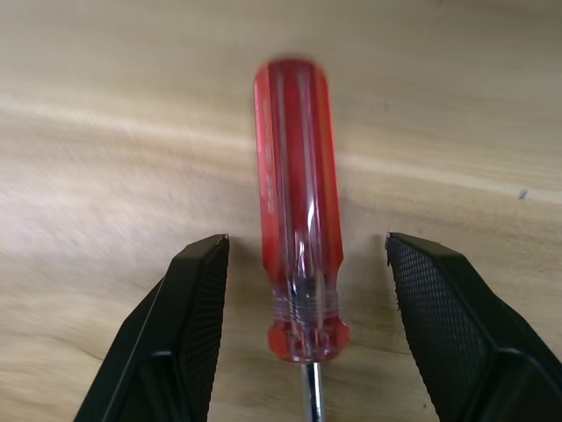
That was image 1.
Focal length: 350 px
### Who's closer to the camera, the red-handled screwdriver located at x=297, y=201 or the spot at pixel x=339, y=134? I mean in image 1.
The red-handled screwdriver located at x=297, y=201

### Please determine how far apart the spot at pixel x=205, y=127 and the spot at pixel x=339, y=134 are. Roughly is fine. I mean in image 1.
2 in

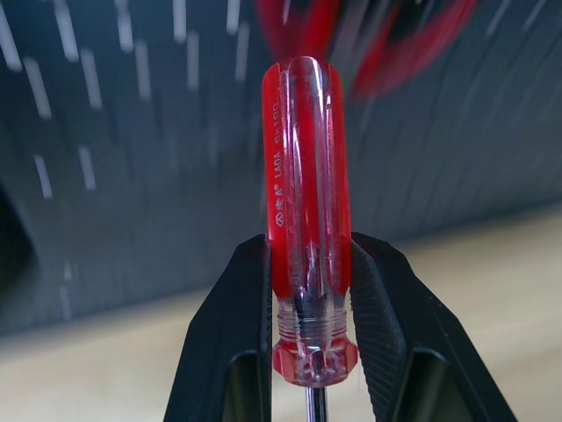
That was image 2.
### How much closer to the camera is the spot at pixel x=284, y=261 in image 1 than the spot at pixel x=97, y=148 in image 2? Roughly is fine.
3 in

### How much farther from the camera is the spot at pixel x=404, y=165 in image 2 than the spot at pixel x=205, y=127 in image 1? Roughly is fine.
5 in

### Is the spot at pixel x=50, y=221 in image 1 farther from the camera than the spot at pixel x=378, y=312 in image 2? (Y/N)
Y

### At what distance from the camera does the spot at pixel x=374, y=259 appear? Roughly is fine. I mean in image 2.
3 in

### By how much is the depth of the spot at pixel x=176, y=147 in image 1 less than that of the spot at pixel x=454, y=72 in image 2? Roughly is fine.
3 in

